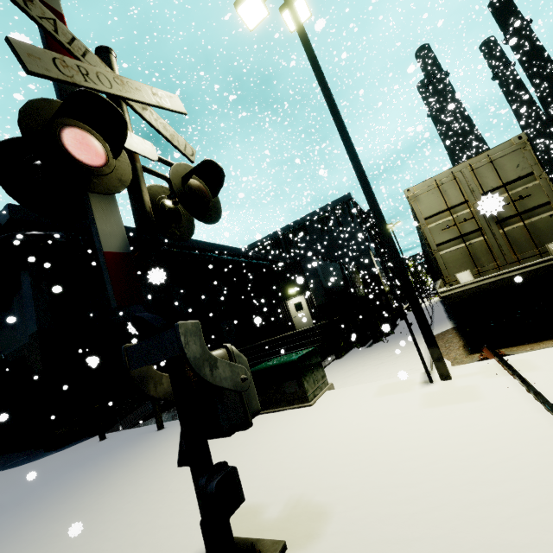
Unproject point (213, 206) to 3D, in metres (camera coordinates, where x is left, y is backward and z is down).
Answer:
(0.75, -3.33, -0.84)

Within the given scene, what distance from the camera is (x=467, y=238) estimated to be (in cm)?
645

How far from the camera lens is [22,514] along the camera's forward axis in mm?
5008

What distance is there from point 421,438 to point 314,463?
4.31 ft

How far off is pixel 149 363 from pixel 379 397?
433 centimetres

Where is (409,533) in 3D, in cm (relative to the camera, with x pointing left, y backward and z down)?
(-98, -202, 188)

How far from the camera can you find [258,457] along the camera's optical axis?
416 cm

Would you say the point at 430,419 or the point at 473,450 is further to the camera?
the point at 430,419

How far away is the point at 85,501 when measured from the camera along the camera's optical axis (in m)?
4.62

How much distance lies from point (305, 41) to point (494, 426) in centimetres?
795

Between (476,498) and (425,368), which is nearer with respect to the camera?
(476,498)

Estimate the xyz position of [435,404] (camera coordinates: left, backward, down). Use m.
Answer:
(-2.31, -4.02, 1.87)

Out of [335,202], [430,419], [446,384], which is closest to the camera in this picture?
[430,419]

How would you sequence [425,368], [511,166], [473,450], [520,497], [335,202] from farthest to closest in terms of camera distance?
[335,202] → [511,166] → [425,368] → [473,450] → [520,497]

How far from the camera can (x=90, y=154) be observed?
82.9 inches

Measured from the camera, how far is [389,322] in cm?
1680

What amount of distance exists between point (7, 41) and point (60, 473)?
9.18m

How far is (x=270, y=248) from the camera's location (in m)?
41.7

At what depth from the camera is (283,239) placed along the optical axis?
39969mm

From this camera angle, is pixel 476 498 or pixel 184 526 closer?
pixel 476 498

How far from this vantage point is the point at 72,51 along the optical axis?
2.51 metres

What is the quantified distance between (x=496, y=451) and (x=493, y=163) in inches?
245

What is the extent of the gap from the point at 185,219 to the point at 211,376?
7.00ft
